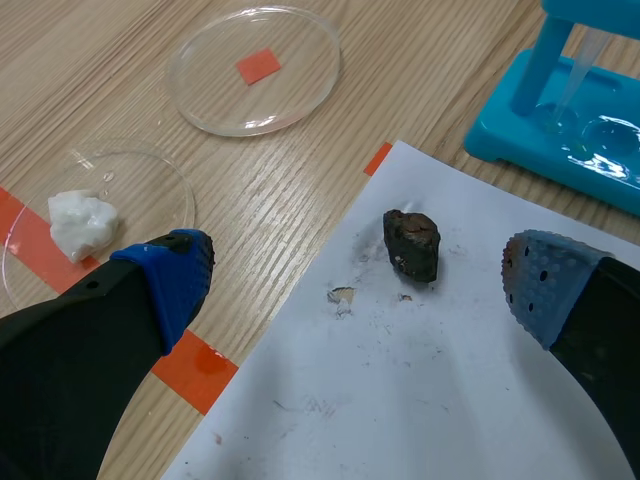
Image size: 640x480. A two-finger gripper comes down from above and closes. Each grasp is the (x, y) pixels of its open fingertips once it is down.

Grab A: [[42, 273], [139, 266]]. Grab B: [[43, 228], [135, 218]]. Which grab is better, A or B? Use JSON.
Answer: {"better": "B", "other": "slips"}

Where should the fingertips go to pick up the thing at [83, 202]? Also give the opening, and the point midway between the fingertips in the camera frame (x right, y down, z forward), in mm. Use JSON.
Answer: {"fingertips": [[45, 273], [128, 185]], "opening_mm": 52, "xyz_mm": [-105, -9, 174]}

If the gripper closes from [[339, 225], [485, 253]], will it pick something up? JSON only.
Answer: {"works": true}

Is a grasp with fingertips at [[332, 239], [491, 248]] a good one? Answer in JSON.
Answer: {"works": true}

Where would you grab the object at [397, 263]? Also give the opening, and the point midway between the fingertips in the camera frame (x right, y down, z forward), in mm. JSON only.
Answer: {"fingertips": [[351, 242], [466, 260]], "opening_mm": 43, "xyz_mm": [32, 2, 149]}

